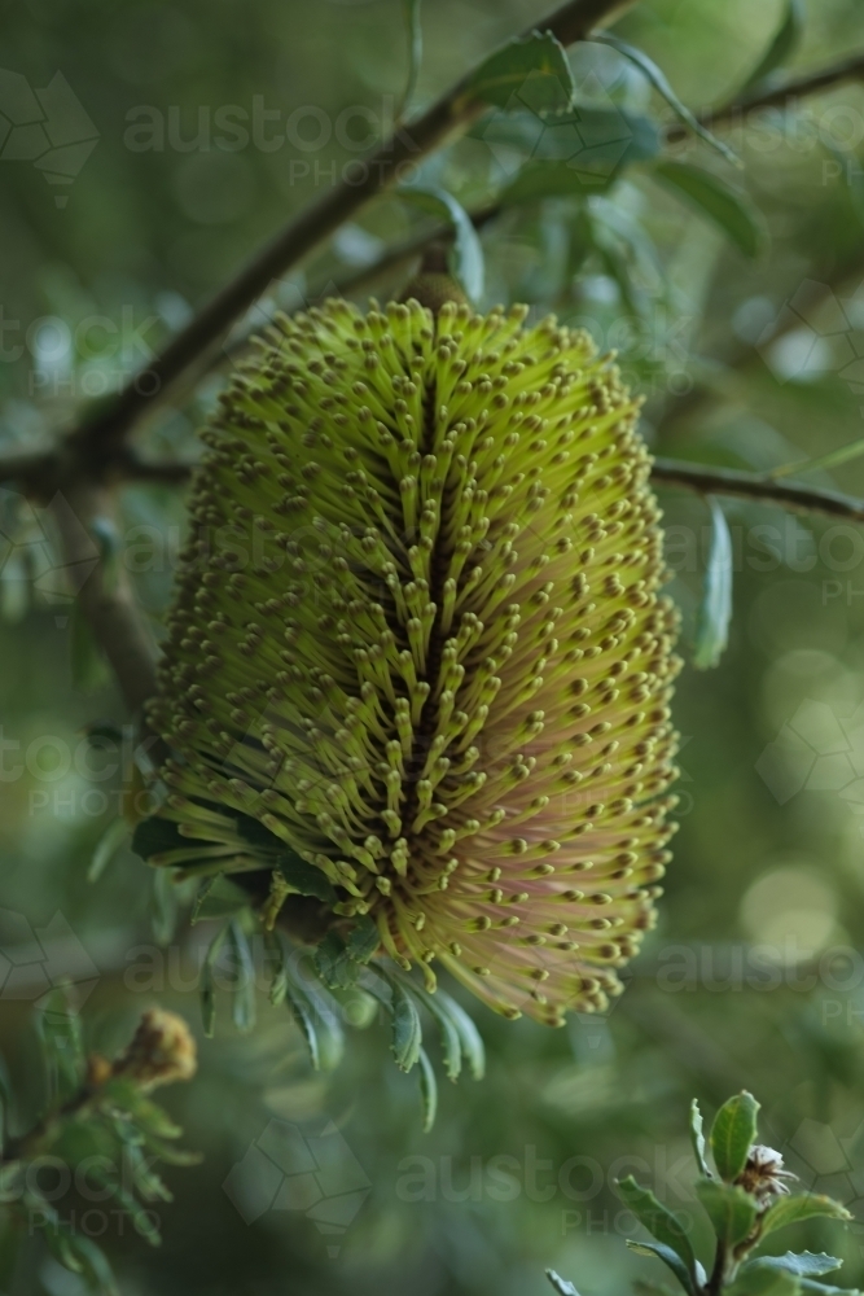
distance from camera to the green banksia flower cone	29 cm.
the green banksia flower cone - width	8 cm.
